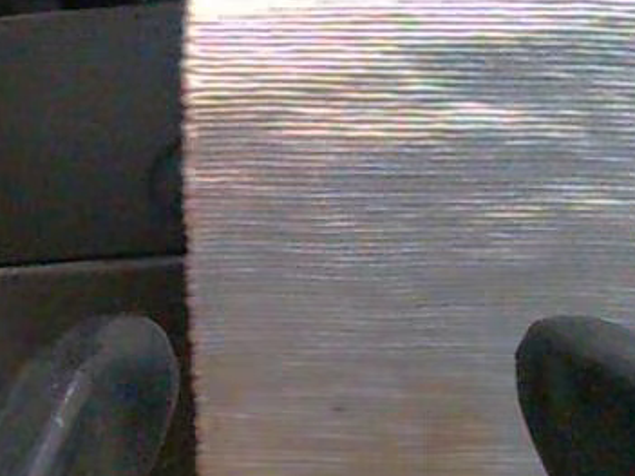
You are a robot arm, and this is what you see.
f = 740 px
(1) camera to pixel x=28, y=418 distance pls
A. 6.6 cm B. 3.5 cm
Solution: A. 6.6 cm
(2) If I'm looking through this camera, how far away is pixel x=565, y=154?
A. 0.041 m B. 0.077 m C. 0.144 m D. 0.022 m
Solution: C. 0.144 m
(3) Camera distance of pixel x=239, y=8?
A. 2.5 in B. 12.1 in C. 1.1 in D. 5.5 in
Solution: D. 5.5 in
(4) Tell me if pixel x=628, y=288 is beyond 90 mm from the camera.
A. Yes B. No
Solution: A. Yes
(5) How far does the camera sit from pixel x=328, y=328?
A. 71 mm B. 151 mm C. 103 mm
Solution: B. 151 mm
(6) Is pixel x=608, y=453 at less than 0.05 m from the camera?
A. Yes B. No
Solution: B. No
